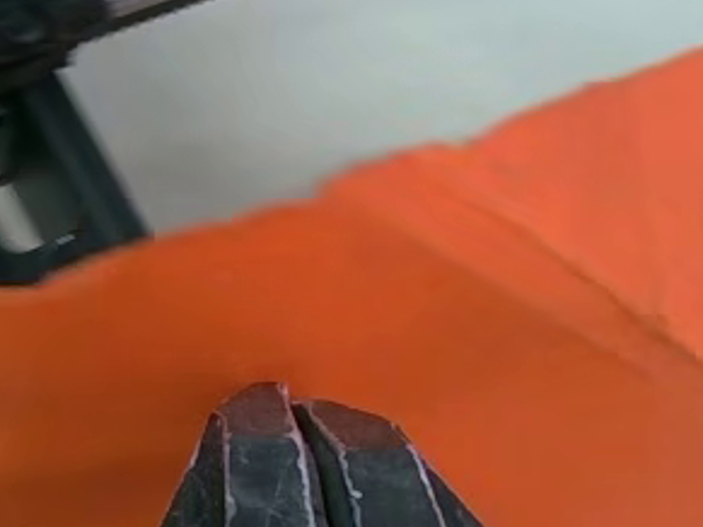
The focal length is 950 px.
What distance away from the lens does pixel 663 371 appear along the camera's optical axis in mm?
141

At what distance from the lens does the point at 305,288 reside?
0.365 feet

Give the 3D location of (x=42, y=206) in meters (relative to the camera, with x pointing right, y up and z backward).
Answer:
(-0.042, 0.008, -0.124)

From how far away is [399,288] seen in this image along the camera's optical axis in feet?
0.374

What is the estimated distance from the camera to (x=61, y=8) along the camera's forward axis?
11.1 cm

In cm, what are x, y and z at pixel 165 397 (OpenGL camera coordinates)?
(-2.1, -1.5, -10.6)

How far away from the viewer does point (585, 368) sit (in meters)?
0.134

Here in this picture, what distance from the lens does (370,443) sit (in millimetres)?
79

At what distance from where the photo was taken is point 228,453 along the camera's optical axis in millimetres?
75

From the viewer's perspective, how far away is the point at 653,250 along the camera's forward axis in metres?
0.144

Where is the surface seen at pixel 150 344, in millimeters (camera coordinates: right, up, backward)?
(-23, -9, -106)

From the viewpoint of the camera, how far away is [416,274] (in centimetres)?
11.5
